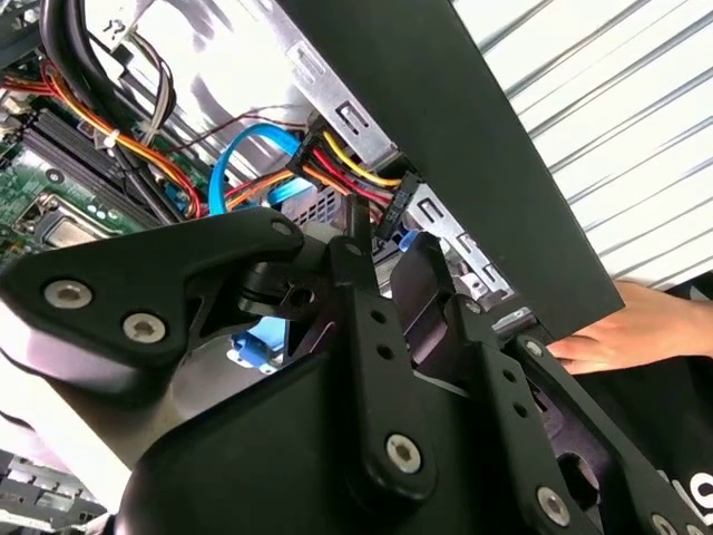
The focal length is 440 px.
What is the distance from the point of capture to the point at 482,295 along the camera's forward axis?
0.214 metres

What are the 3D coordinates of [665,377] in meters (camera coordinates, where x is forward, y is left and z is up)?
(0.536, -0.381, -0.138)

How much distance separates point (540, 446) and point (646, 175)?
0.366 meters

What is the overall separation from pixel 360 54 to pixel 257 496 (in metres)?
0.116

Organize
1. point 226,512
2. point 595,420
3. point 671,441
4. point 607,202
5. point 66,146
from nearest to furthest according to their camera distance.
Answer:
point 226,512 < point 595,420 < point 66,146 < point 607,202 < point 671,441

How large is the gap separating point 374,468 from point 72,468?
45 millimetres

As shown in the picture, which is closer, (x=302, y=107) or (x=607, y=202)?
(x=302, y=107)

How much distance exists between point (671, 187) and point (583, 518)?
0.395 metres

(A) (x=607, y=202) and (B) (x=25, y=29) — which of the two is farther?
(A) (x=607, y=202)

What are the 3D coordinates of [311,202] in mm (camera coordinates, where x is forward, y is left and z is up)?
(245, 24, 35)

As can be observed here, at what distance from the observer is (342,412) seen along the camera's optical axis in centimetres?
7.5

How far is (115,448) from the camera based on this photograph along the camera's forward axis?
62 millimetres

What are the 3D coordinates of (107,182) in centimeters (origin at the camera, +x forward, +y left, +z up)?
(31.8, 18.0, 6.0)

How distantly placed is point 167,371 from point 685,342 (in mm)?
506

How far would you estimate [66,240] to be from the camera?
346 millimetres

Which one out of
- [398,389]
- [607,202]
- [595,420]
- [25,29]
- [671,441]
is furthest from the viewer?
[671,441]

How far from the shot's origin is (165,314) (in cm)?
7.3

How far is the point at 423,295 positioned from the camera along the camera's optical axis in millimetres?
134

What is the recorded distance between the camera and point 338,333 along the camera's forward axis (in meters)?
0.091

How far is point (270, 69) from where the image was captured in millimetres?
291

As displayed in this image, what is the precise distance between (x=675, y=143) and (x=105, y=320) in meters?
0.417

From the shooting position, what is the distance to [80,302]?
0.068 metres

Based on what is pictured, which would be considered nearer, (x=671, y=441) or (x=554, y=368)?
(x=554, y=368)
